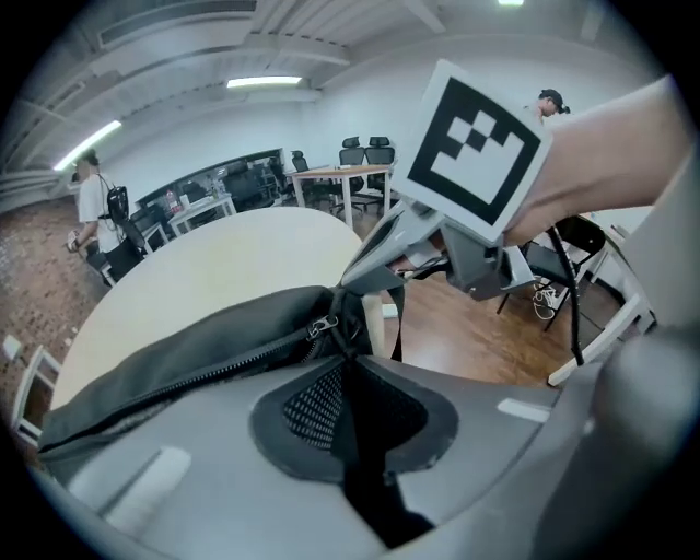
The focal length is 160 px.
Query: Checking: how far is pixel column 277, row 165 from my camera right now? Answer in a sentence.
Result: From where the picture was taken, pixel column 277, row 165 is about 3.11 m away.
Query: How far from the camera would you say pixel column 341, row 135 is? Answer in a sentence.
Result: From the viewpoint of this photo, pixel column 341, row 135 is 2.91 m away.
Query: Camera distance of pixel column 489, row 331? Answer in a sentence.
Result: Looking through the camera, pixel column 489, row 331 is about 0.93 m away.
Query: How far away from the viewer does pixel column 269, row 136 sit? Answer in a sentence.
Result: The distance between the camera and pixel column 269, row 136 comes out to 3.03 m.
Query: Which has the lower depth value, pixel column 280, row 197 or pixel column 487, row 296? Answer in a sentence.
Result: Pixel column 280, row 197 and pixel column 487, row 296 differ in depth, and the closer of them is pixel column 487, row 296.
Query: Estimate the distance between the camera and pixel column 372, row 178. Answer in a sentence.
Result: The distance between the camera and pixel column 372, row 178 comes out to 2.43 m.
